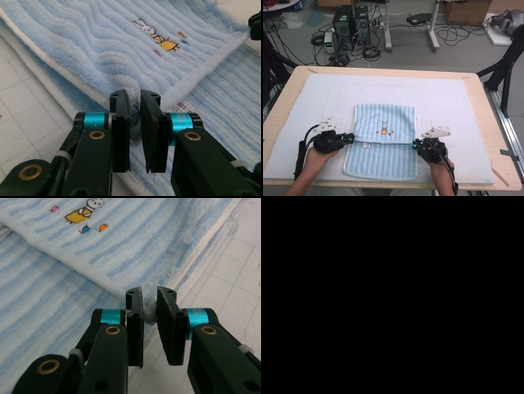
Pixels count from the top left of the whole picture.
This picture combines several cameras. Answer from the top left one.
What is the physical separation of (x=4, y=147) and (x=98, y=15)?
0.158 meters

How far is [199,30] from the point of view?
0.820 ft

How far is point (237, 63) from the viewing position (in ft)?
0.807

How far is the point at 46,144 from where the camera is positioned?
4.42 inches

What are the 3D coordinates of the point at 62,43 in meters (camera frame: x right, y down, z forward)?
(-0.057, -0.046, 0.152)

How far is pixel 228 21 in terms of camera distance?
26.0cm

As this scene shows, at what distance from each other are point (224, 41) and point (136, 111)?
0.181 m

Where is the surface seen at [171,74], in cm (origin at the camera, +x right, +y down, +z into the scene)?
(3.9, -2.3, 18.3)

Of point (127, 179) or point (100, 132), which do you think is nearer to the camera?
point (100, 132)

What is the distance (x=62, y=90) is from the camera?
123 mm

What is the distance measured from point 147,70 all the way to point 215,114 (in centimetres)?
7.4

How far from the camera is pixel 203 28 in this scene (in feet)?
0.835

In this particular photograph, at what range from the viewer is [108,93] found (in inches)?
4.96

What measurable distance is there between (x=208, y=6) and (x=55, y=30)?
0.712 ft

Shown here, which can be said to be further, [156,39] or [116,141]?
[156,39]

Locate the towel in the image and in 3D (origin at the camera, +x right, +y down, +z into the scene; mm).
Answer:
[105,38], at (-25, -59, 182)

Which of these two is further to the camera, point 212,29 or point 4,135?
point 212,29

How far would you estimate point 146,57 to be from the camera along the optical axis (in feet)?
0.605
